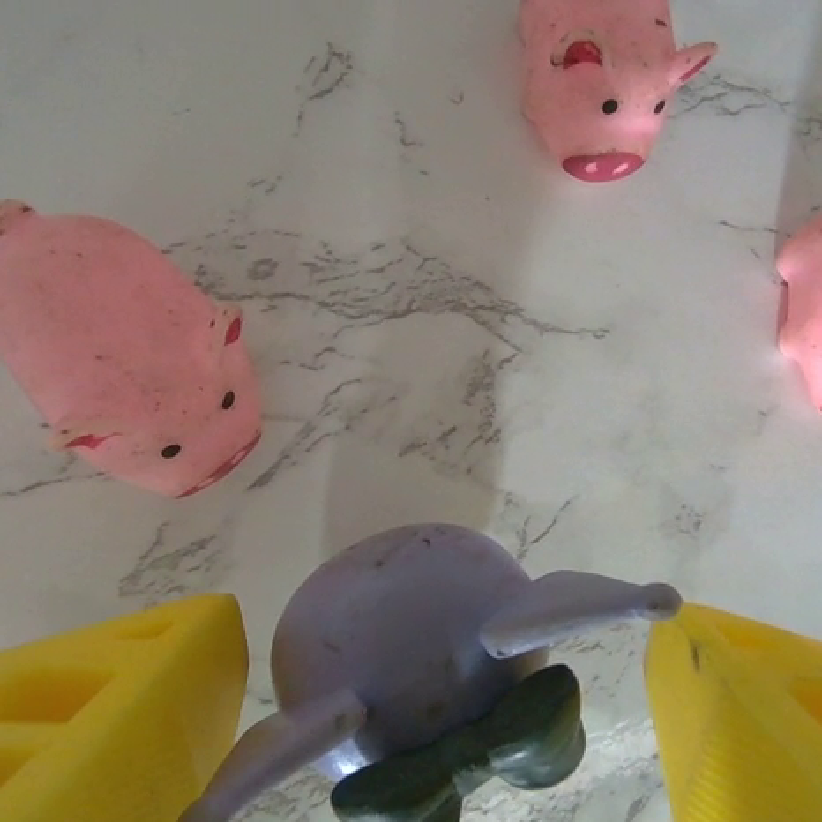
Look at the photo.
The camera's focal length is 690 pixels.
Among the pink toy at (124, 357) and the purple toy at (418, 630), the end effector's fingertips are closer to the purple toy.
Right now, the dark bow is 2.6 centimetres from the gripper tips.
